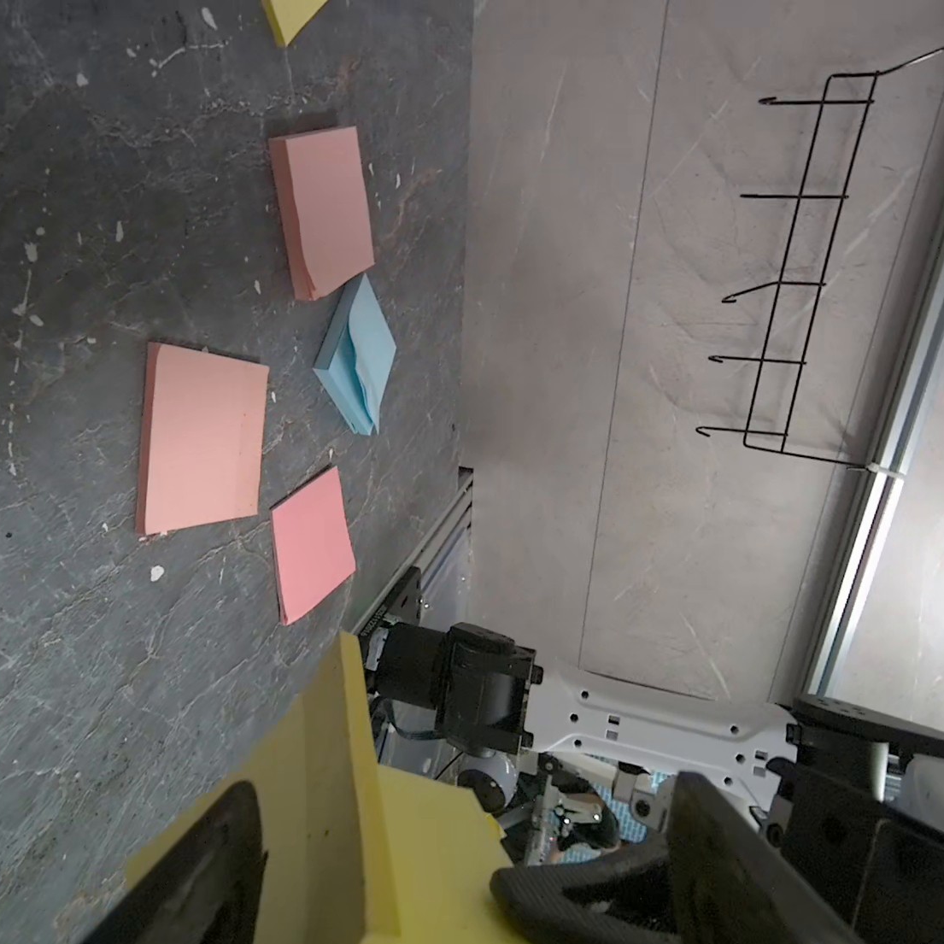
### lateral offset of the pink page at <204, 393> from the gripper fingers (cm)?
left by 11.9 cm

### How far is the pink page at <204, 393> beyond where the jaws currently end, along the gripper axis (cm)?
19.0 cm

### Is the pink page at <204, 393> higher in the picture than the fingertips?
yes

